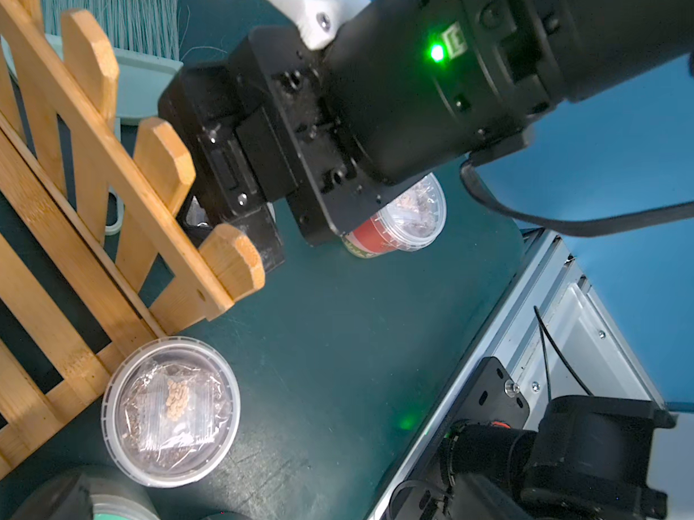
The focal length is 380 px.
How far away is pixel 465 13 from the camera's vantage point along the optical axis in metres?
0.111

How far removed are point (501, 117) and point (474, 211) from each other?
34.9cm

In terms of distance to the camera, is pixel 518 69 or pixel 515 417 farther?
pixel 515 417

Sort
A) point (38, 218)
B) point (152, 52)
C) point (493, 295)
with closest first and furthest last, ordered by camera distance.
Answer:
point (38, 218) → point (152, 52) → point (493, 295)

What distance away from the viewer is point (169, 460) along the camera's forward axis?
0.564ft

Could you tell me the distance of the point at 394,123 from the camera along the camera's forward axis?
0.424 feet

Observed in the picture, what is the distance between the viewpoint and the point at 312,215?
0.123 meters

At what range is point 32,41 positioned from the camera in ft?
0.338

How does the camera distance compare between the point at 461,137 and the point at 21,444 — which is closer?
the point at 461,137

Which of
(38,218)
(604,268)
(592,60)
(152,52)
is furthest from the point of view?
(604,268)

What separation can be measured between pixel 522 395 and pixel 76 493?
41.3 centimetres

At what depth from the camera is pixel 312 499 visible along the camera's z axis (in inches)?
10.71

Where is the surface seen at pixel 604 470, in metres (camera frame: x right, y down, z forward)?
(0.145, 0.115, 0.254)

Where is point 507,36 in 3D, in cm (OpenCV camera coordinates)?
(4.0, -5.4, 11.1)

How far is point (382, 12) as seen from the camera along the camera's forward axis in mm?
124

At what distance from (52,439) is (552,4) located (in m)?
0.274

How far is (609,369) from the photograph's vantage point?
524 millimetres

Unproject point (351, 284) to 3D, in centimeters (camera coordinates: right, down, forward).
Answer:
(0.1, 2.1, 33.6)

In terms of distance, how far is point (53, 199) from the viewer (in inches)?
7.87

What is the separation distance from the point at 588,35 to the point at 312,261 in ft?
0.767

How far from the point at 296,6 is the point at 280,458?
9.96 inches

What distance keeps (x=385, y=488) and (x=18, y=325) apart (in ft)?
0.917

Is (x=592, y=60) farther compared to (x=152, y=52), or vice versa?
(x=152, y=52)
